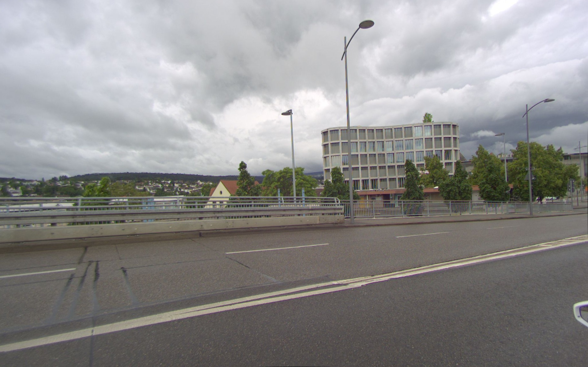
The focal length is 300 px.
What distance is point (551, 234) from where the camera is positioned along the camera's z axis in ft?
33.3

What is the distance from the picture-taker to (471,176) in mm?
61122

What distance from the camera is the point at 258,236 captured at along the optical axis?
11404mm

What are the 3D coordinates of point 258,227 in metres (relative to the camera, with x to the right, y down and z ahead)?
(-1.41, 1.51, 11.21)

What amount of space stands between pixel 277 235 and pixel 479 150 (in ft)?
209

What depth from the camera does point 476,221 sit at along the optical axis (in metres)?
15.5

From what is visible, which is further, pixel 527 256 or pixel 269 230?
pixel 269 230

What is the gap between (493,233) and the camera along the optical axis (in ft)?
34.4

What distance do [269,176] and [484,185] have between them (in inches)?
1755

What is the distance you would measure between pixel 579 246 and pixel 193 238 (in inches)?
436

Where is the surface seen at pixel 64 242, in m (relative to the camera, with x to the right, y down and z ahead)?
(-6.31, 1.50, 8.22)

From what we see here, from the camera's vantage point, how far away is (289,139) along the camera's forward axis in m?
16.5

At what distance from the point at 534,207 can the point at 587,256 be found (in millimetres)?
27765

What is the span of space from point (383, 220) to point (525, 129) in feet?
58.9

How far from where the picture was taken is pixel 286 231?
38.4 feet

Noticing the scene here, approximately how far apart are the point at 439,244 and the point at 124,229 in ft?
29.9

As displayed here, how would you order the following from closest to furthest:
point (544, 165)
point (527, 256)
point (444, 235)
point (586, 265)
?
point (586, 265)
point (527, 256)
point (444, 235)
point (544, 165)

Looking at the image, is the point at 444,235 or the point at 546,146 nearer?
the point at 444,235

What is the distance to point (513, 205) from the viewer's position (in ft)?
87.5

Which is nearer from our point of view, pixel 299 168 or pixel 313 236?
pixel 313 236

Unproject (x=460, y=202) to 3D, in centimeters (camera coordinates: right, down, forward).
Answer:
(1288, 127, 2370)

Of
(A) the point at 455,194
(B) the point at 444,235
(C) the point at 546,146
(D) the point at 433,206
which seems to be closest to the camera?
(B) the point at 444,235

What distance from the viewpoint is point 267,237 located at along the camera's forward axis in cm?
1176
